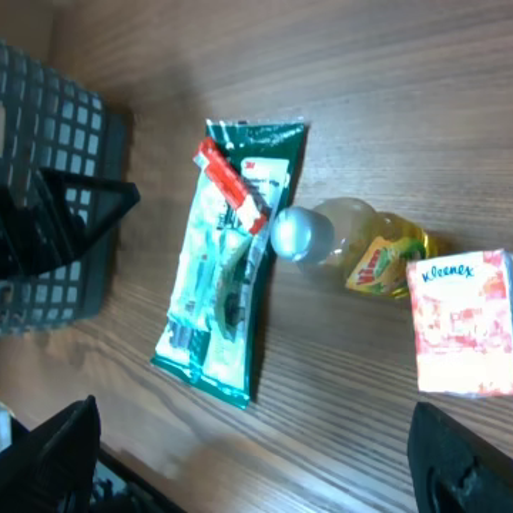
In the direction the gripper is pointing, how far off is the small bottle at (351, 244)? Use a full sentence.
Counting only the direction the gripper points, the small bottle at (351, 244) is ahead of the jaw tips by 18.5 cm.
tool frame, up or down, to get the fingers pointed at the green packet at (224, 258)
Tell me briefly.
Go down.
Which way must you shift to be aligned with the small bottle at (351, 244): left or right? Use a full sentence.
From the hand's current position, the small bottle at (351, 244) is to the right.
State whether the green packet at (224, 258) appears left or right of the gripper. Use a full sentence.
Relative to the gripper, the green packet at (224, 258) is on the left.
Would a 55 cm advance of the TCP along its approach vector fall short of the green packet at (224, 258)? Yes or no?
No
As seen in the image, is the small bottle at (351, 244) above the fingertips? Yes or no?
Yes.
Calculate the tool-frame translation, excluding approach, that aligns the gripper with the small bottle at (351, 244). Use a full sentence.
It's 5.8 cm to the right and 3.8 cm down in the gripper's frame.
